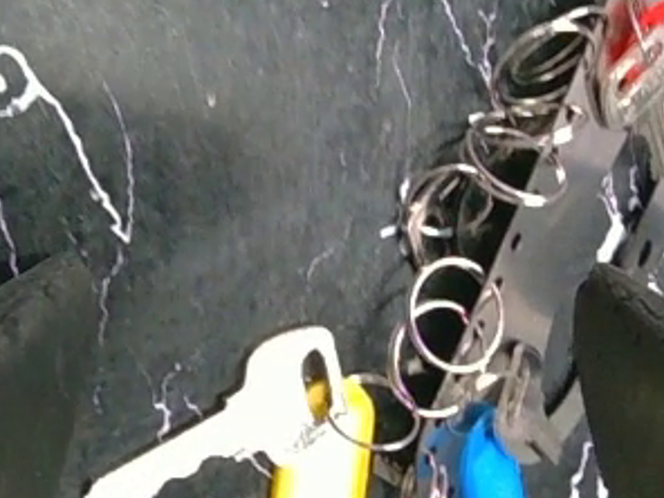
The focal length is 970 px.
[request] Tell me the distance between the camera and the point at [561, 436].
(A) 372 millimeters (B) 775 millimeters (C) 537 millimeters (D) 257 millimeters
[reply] D
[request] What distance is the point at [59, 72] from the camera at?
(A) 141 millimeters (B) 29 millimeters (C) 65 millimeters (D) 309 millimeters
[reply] A
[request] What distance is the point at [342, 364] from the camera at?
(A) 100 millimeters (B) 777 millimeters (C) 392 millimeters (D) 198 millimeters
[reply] D
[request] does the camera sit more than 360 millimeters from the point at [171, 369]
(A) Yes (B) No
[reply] B
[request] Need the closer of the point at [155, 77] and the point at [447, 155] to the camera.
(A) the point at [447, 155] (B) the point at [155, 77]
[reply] B
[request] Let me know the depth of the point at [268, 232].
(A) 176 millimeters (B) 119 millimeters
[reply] A
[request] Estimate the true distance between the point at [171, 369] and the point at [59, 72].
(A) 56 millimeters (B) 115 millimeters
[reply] A
